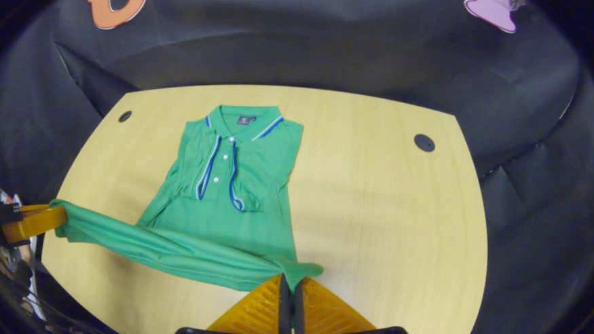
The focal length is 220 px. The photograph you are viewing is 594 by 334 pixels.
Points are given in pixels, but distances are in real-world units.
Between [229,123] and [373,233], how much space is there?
394mm

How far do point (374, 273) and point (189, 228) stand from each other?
309 mm

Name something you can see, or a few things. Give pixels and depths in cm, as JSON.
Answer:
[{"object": "shirt", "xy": [227, 197], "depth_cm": 35.7}, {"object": "table", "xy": [383, 217], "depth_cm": 34.0}]

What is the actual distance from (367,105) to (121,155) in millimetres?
646

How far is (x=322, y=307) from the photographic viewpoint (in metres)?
0.093

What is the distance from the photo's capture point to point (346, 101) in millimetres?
525

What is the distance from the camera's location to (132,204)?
0.346m

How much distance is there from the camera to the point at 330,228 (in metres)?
0.330

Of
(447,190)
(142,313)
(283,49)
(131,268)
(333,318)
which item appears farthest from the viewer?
(283,49)

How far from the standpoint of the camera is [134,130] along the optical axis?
0.479 metres

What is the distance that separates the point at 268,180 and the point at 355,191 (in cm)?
15.4

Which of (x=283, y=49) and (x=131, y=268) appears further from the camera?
(x=283, y=49)

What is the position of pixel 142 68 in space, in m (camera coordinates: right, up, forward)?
(-0.488, 0.376, 0.506)

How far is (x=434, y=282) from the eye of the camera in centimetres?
26.1

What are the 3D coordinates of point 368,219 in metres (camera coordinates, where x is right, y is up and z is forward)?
(0.120, -0.097, 0.338)

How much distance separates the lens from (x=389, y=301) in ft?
0.819

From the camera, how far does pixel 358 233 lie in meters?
0.323

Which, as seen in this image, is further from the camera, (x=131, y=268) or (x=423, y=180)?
(x=423, y=180)
